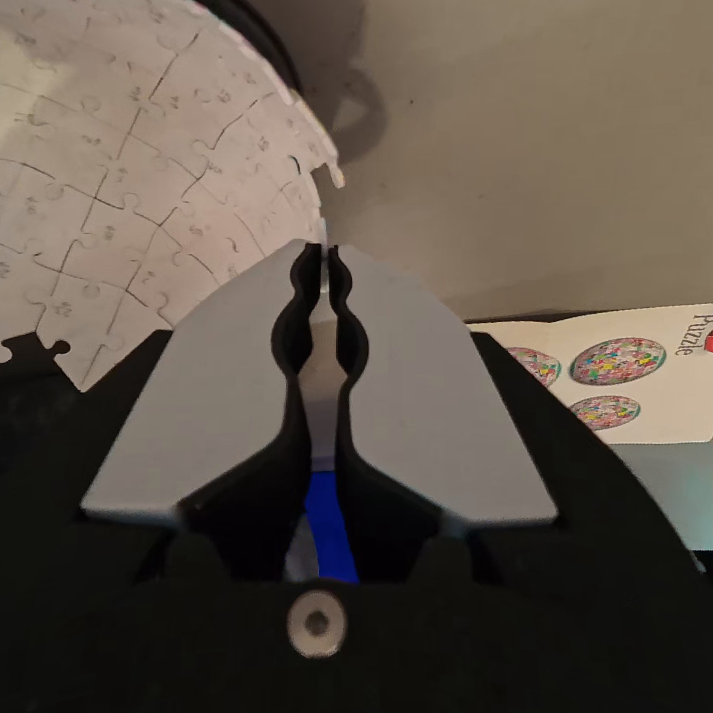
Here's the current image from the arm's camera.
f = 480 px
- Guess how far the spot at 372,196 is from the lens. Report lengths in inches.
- Its depth is about 7 in.
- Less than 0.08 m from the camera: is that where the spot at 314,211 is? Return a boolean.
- false
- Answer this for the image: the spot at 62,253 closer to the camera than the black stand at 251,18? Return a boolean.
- false
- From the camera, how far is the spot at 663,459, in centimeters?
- Maybe 37 cm.
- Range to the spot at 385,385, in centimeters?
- The camera is 8 cm from the spot at 385,385.
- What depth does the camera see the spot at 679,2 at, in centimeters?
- Close to 12 cm.
